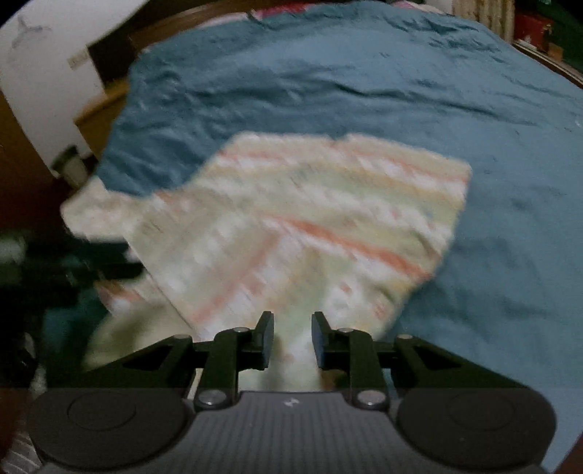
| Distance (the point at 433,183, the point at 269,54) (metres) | 0.760 |
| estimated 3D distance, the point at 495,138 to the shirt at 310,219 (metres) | 0.326 |
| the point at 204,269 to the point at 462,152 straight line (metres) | 0.331 |
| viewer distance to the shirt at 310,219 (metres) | 0.237 |
